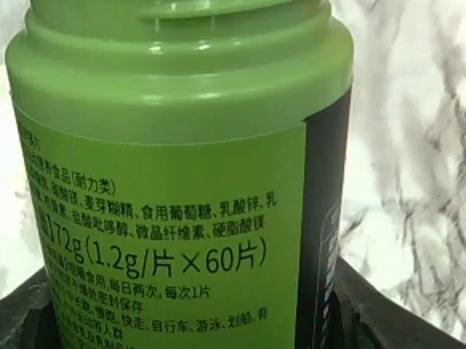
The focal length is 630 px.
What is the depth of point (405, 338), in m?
0.09
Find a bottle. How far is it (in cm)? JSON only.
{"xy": [178, 63], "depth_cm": 7.1}
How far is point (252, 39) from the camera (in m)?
0.07
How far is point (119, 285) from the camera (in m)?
0.09
